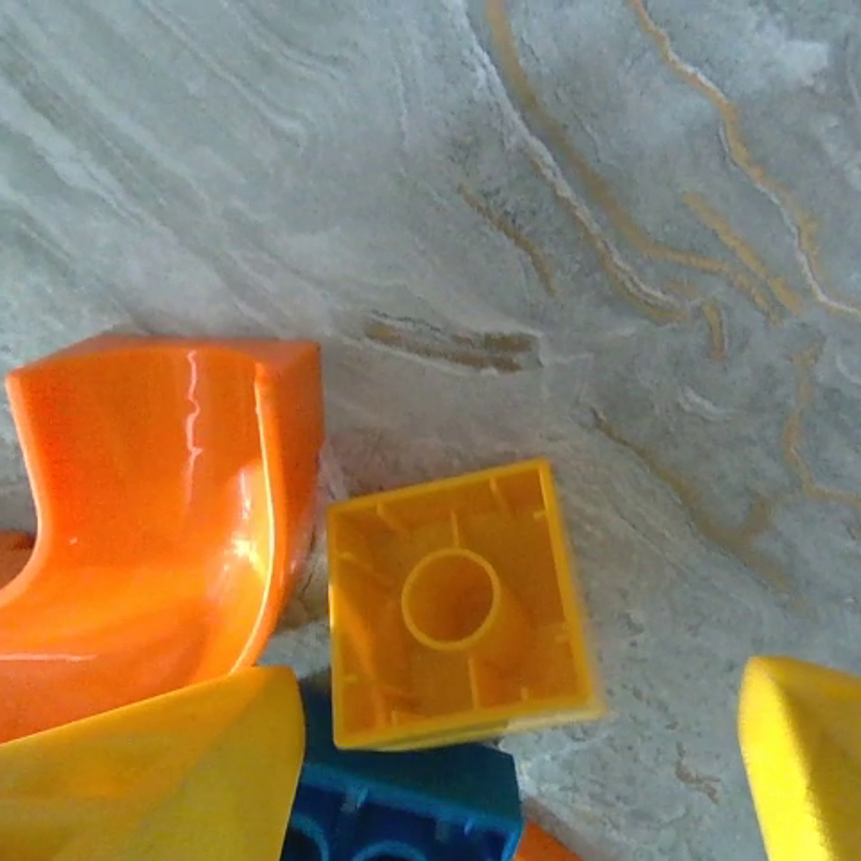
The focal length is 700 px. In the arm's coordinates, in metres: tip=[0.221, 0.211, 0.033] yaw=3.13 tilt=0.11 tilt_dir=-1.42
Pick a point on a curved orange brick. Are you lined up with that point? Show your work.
Curved orange brick: pixel (137, 521)
Where the gripper would land: (521, 696)
Gap right in the image ≈ -0.054 m
Gap up in the image ≈ 0.020 m
Image right, in the arm's axes = (cos(yaw), sin(yaw)) = (cos(3.13), sin(3.13)) = (-1.000, 0.012)
Image up, in the arm's axes = (-sin(yaw), cos(yaw)) = (-0.012, -1.000)
Move = gap right * image right + gap up * image up = -0.054 * (-1.000, 0.012) + 0.020 * (-0.012, -1.000) = (0.054, -0.021) m
Goal = tip + move = (0.221, 0.211) + (0.054, -0.021) = (0.275, 0.190) m
Distance to move = sqrt(0.054^2 + (-0.021)^2) = 0.058 m
Lined up (within 0.02 m)? 0.058 >= 0.02, so no
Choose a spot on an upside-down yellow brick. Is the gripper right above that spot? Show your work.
Upside-down yellow brick: pixel (460, 601)
Where the gripper would land: (521, 696)
Gap right in the image ≈ -0.008 m
Gap up in the image ≈ 0.009 m
Image right, in the arm's axes = (cos(yaw), sin(yaw)) = (cos(3.13), sin(3.13)) = (-1.000, 0.012)
Image up, in the arm's axes = (-sin(yaw), cos(yaw)) = (-0.012, -1.000)
Move = gap right * image right + gap up * image up = -0.008 * (-1.000, 0.012) + 0.009 * (-0.012, -1.000) = (0.008, -0.009) m
Goal = tip + move = (0.221, 0.211) + (0.008, -0.009) = (0.229, 0.202) m
Distance to move = sqrt(0.008^2 + (-0.009)^2) = 0.012 m
Lined up (within 0.02 m)? 0.012 < 0.02, so yes
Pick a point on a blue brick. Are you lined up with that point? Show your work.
Blue brick: pixel (406, 809)
Where the gripper would land: (521, 696)
Gap right in the image ≈ -0.019 m
Gap up in the image ≈ -0.026 m
Image right, in the arm's axes = (cos(yaw), sin(yaw)) = (cos(3.13), sin(3.13)) = (-1.000, 0.012)
Image up, in the arm's axes = (-sin(yaw), cos(yaw)) = (-0.012, -1.000)
Move = gap right * image right + gap up * image up = -0.019 * (-1.000, 0.012) + (-0.026) * (-0.012, -1.000) = (0.019, 0.026) m
Goal = tip + move = (0.221, 0.211) + (0.019, 0.026) = (0.240, 0.237) m
Distance to move = sqrt(0.019^2 + 0.026^2) = 0.032 m
Lined up (within 0.02 m)? 0.032 >= 0.02, so no
